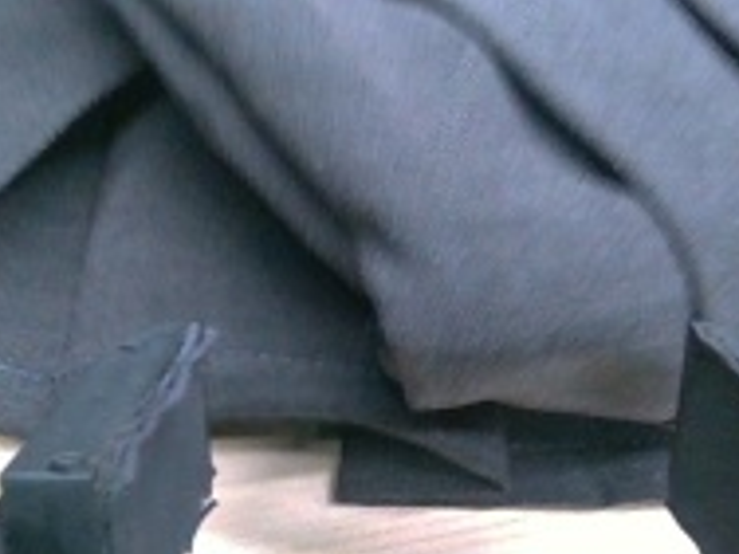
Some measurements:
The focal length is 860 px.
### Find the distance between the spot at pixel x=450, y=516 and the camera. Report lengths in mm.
145 mm

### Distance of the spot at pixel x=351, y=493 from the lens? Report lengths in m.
0.143 m

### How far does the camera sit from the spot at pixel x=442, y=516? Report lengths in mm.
145 mm

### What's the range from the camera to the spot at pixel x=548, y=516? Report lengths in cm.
14.9 cm

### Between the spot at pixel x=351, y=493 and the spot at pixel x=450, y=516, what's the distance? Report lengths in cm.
1.8 cm

